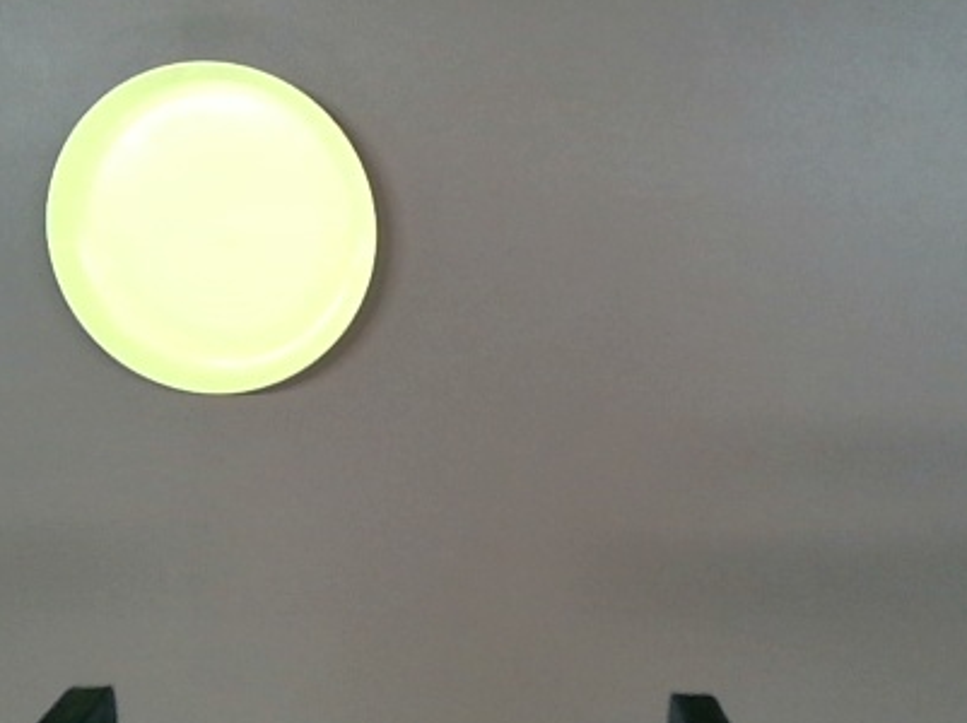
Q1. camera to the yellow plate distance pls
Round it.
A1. 53 centimetres

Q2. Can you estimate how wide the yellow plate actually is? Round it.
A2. 19 centimetres

